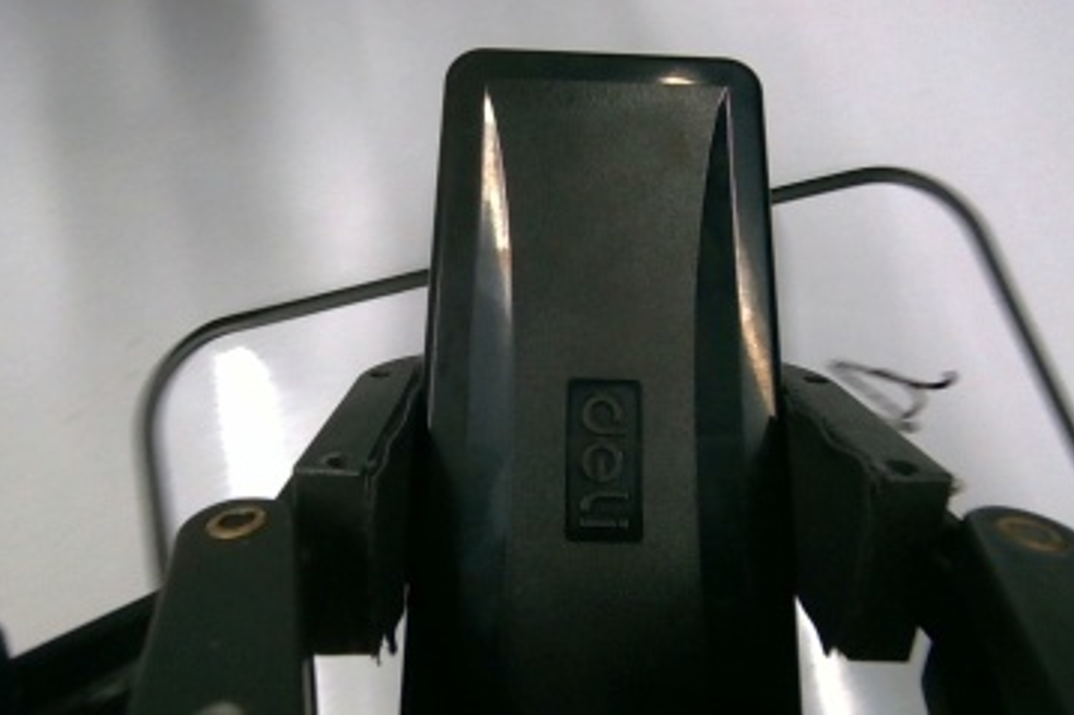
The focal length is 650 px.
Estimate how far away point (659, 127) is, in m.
0.09
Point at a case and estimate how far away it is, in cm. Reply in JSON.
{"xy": [593, 387], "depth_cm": 7.9}
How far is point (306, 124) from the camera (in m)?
0.13
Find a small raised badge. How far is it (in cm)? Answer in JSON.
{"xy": [602, 459], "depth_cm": 7.7}
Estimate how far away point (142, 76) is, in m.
0.14
